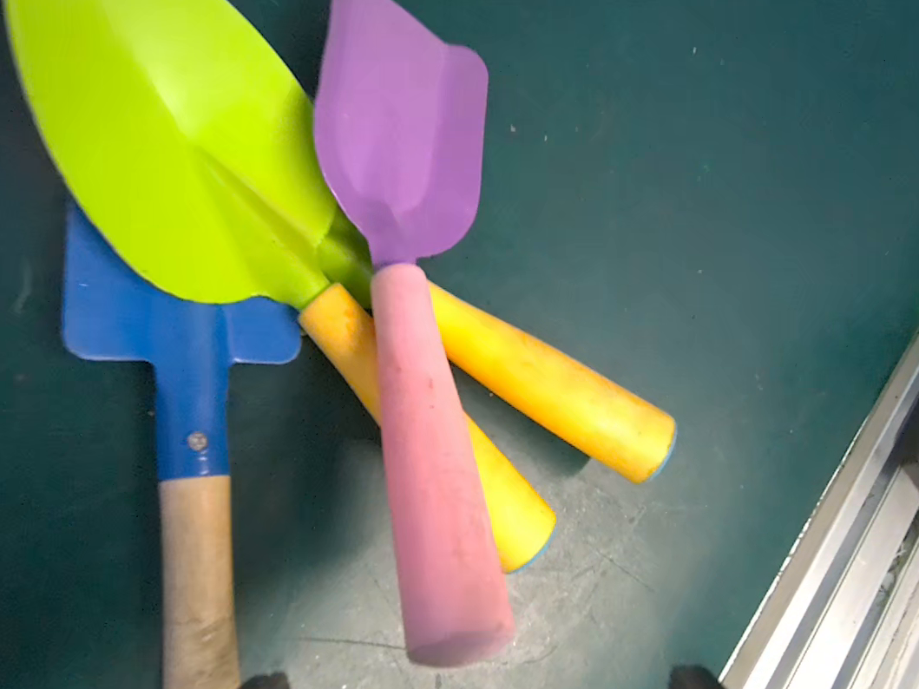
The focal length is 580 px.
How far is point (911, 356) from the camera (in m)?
0.303
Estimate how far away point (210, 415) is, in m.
0.161
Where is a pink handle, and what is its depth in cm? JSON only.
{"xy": [454, 595], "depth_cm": 12.1}
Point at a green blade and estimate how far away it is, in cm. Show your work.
Pixel: (171, 107)
Edges: (58, 166), (253, 28)
Apparent size = sqrt((253 - 58)^2 + (166 - 28)^2) = 239 px
Physical size: about 6.1 cm
Distance = focal length * physical size / apparent size = 580 * 6.1 / 239 = 14.8 cm
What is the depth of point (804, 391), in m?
0.269
